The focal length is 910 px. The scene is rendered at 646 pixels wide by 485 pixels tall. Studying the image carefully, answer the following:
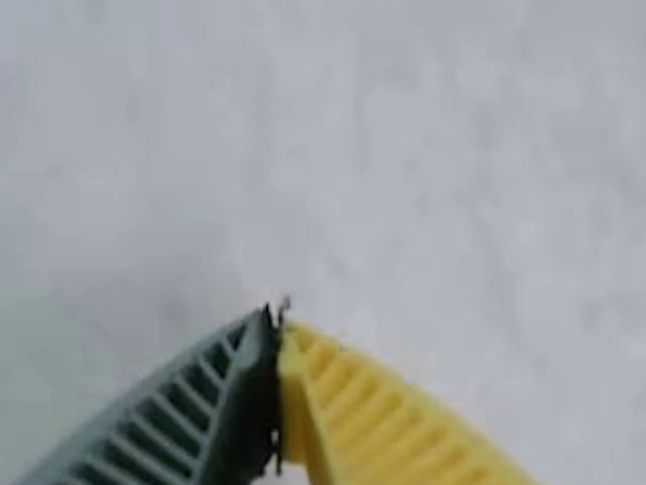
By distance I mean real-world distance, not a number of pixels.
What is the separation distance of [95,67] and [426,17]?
0.06 meters

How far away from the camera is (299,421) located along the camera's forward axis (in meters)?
0.12

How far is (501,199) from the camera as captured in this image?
14.3 centimetres

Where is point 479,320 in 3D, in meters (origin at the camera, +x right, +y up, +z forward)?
(0.024, -0.012, 0.141)

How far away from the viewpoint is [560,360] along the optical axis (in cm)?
14.0

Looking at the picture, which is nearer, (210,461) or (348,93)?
(210,461)

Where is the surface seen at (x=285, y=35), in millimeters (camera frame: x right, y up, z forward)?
(-6, 34, 149)

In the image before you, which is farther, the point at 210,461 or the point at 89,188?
the point at 89,188

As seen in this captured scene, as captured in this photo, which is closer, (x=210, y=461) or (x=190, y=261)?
(x=210, y=461)

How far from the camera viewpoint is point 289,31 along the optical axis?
0.15m

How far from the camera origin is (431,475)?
0.10 meters

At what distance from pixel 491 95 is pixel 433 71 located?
1.0 cm

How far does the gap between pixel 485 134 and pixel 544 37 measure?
0.02 metres

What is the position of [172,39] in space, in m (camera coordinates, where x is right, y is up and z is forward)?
(-0.025, 0.034, 0.150)

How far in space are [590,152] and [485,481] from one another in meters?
0.06

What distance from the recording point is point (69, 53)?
15.2cm

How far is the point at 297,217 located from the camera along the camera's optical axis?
14.5 centimetres

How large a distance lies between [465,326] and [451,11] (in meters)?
0.05

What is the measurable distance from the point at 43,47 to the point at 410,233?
0.07 meters

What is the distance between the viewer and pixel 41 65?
0.15 meters

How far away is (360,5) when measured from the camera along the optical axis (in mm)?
149
